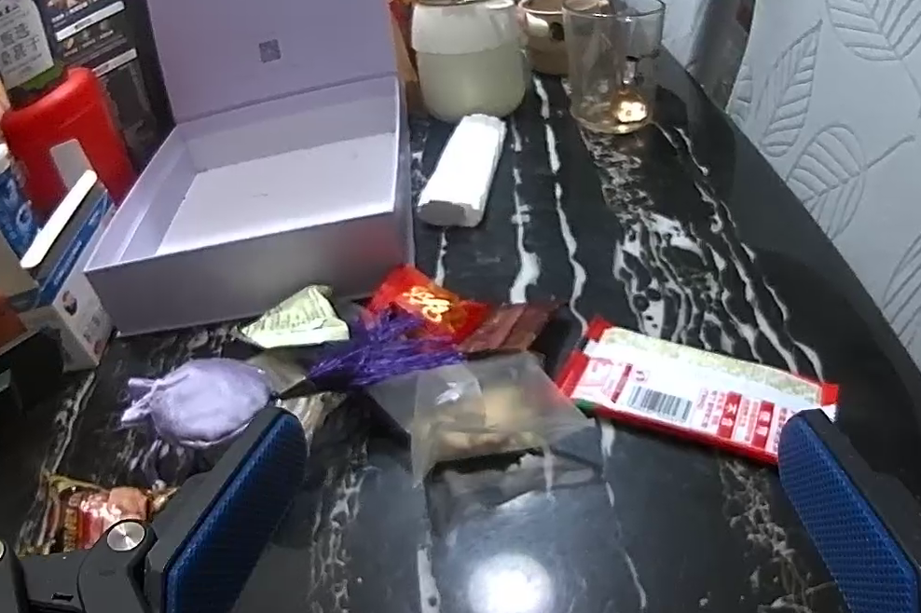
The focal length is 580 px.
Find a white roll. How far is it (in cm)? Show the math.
Location: (467, 171)
Opposite edges: (436, 163), (494, 179)
Size in pixels = √((494 − 436)² + (179 − 163)²) = 60 px
True size ≈ 4.6 cm
Distance = focal length × true size ÷ size in pixels = 580 × 4.6 ÷ 60 = 44.5 cm
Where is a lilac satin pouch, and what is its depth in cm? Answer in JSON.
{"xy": [206, 400], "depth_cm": 20.6}
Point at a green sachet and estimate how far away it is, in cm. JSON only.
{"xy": [299, 320], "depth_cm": 27.9}
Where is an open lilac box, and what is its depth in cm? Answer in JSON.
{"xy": [257, 204], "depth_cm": 42.6}
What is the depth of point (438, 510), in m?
0.23
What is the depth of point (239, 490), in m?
0.08
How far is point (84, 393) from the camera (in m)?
0.28
